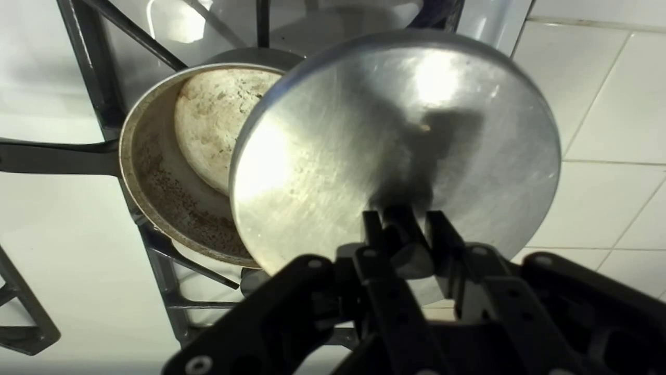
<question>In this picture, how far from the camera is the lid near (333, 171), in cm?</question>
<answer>15.9 cm</answer>
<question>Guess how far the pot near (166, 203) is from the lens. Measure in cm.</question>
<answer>26.9 cm</answer>
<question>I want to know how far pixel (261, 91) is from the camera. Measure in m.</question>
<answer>0.258 m</answer>
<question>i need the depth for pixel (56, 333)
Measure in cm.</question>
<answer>49.6 cm</answer>
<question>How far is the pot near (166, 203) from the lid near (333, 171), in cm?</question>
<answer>16.2 cm</answer>
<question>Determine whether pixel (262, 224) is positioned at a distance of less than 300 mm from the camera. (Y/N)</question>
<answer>Y</answer>
